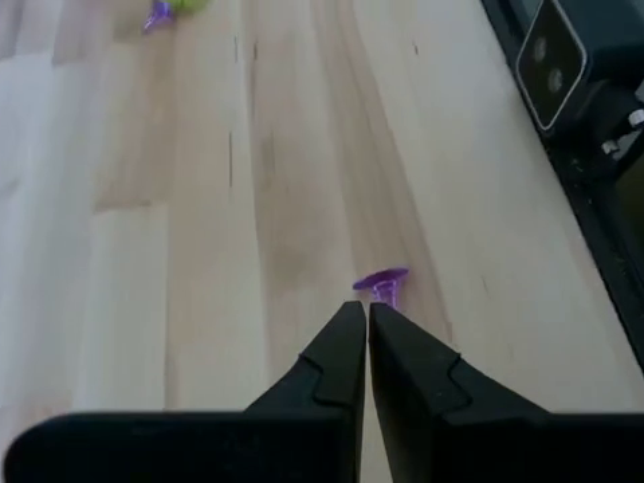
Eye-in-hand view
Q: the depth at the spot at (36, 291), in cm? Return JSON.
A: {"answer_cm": 21.8}
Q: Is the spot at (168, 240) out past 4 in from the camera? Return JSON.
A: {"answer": true}
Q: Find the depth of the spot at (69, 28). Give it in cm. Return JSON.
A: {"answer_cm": 30.4}
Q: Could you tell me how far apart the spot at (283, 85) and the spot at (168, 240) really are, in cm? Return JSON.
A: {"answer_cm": 10.8}
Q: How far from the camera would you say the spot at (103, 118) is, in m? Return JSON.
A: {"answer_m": 0.261}
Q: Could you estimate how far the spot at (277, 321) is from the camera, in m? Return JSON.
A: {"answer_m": 0.189}
